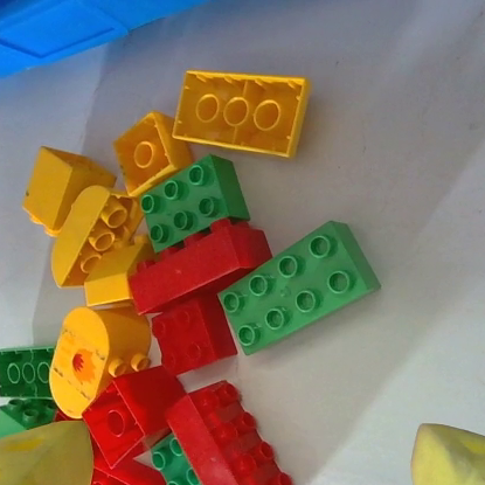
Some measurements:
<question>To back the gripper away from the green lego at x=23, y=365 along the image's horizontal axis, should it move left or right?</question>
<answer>right</answer>
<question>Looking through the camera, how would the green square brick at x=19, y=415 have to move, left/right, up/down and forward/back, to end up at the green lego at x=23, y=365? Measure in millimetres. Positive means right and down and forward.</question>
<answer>[1, -30, 5]</answer>
